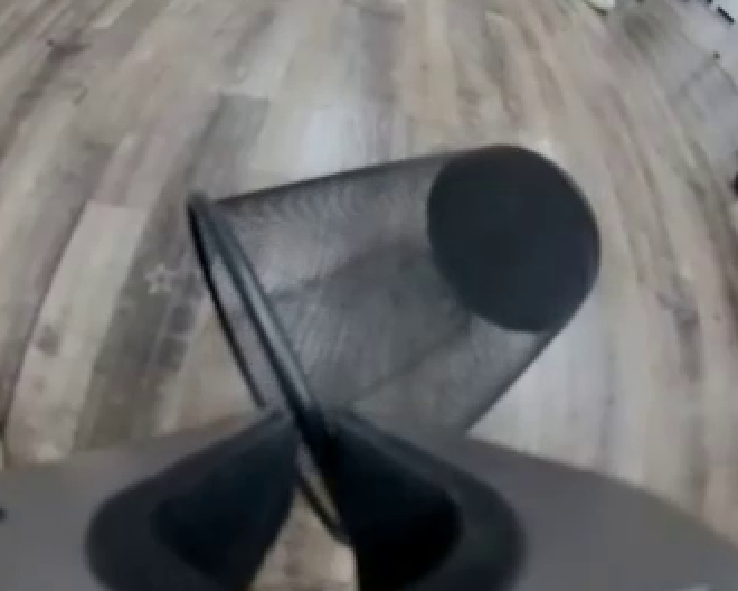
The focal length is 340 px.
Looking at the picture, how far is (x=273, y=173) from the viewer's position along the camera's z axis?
398 millimetres

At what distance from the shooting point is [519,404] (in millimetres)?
390

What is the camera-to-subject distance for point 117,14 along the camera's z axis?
42.3cm

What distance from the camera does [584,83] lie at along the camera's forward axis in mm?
638

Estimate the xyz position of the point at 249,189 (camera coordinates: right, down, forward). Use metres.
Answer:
(-0.148, -0.132, 0.384)

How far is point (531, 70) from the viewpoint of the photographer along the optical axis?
23.62 inches

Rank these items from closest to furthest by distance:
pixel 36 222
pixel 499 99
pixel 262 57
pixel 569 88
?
pixel 36 222, pixel 262 57, pixel 499 99, pixel 569 88

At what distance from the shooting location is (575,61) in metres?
0.667

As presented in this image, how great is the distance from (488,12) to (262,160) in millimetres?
728

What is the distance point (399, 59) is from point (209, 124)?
0.359 m

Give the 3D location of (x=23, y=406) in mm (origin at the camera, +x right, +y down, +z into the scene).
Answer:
(-373, 142, 254)

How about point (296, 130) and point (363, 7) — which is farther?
point (363, 7)

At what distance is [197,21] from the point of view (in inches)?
17.85

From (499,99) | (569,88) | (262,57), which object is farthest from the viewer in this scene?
(569,88)

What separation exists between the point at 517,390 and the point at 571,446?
0.108 meters

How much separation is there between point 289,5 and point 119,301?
2.097 ft

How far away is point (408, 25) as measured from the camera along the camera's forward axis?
55.9 centimetres

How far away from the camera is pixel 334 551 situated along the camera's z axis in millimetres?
304

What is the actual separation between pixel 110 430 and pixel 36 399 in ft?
0.332

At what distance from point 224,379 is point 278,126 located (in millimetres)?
341

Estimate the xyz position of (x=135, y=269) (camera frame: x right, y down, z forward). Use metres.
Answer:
(-0.265, -0.023, 0.326)

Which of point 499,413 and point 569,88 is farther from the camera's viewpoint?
point 569,88

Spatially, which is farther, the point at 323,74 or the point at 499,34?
the point at 499,34
